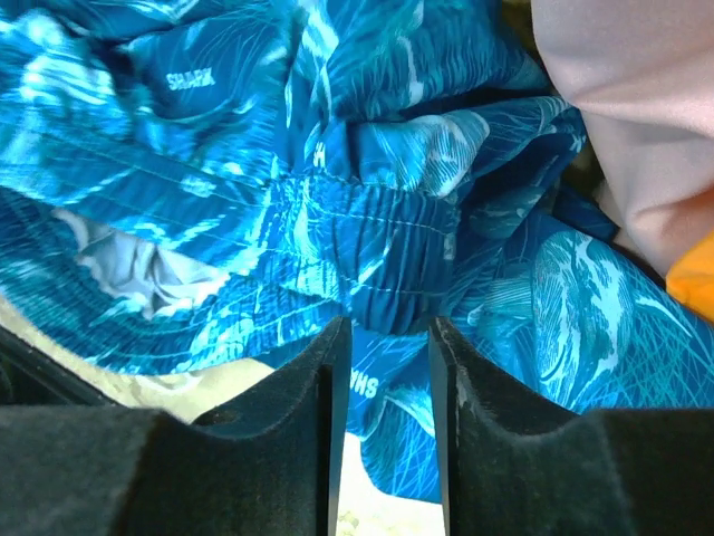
Q1. Which of the image's two halves, right or left, should you print if you want the part of the fabric at pixel (706, 84) out of the print?
[A] left
[B] right
A1. A

Q2. With columns numbered from the right edge, is the column shift that would bring the fabric at pixel (706, 84) to the centre negative or positive?
[A] negative
[B] positive
A2. B

